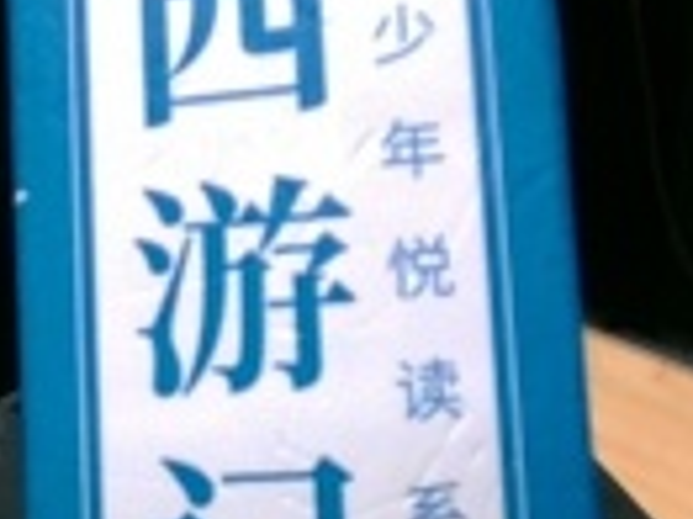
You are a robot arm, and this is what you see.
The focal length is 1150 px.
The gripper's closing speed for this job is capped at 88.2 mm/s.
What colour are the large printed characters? Blue
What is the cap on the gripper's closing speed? The gripper's closing speed is capped at 88.2 mm/s.
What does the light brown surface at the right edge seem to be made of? Wood
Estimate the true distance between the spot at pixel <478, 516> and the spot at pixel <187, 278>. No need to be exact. 22 millimetres.
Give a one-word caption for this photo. Book
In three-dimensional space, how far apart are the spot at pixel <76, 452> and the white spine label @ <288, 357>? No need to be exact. 14 millimetres.
